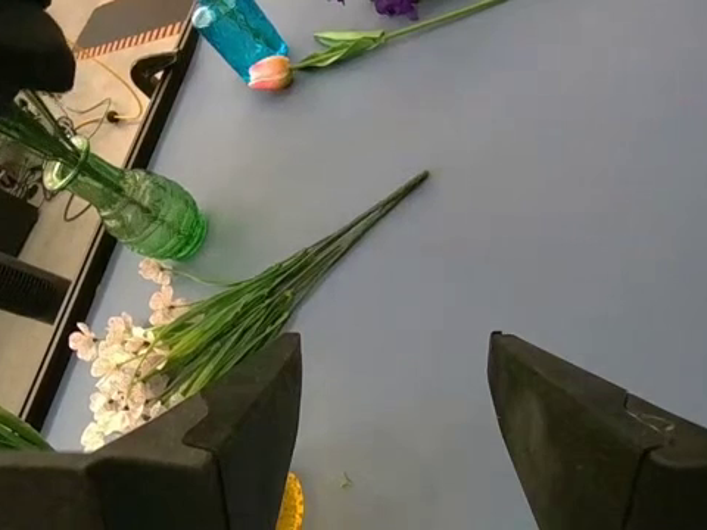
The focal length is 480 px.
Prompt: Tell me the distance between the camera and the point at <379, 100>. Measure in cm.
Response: 42.5cm

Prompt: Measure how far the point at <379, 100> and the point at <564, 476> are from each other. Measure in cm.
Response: 39.4cm

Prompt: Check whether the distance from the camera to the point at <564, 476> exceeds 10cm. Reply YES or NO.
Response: NO

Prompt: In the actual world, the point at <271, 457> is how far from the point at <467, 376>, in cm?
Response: 23.2cm

